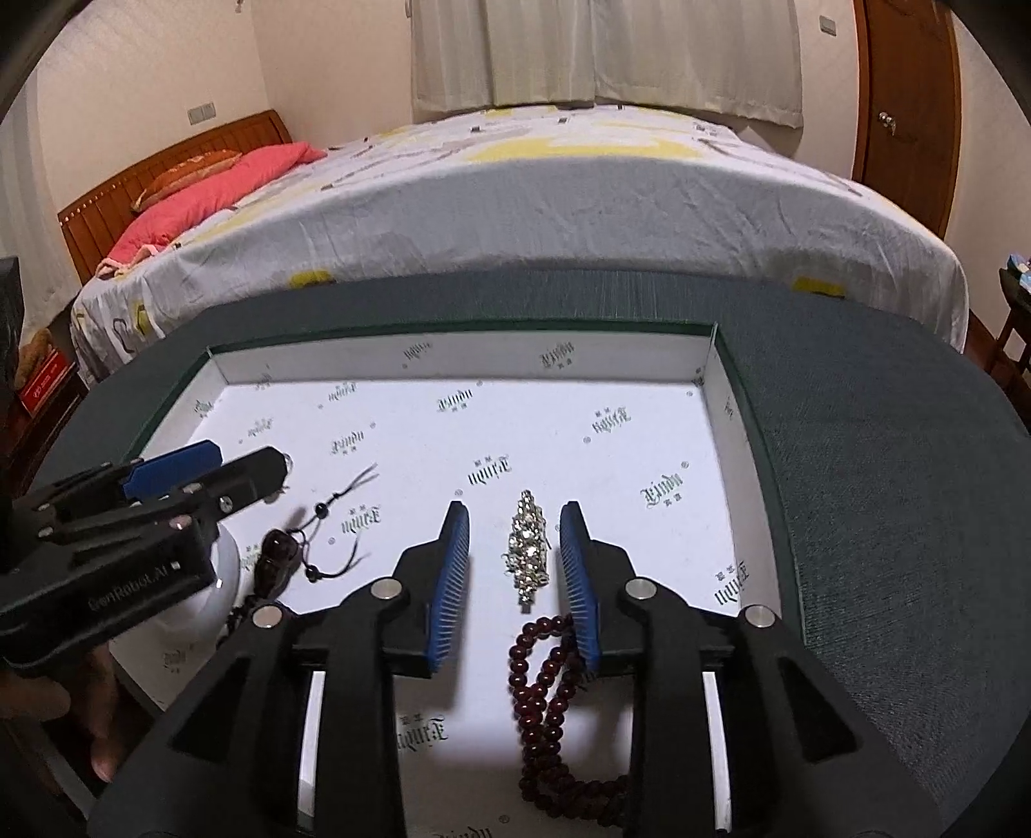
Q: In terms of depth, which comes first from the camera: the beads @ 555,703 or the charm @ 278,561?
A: The beads
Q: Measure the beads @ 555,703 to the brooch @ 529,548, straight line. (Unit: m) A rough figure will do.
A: 0.06 m
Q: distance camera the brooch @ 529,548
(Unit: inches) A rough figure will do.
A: 5 in
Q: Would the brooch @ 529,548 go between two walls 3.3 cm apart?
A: Yep
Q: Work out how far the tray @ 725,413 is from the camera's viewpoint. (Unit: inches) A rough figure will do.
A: 6 in
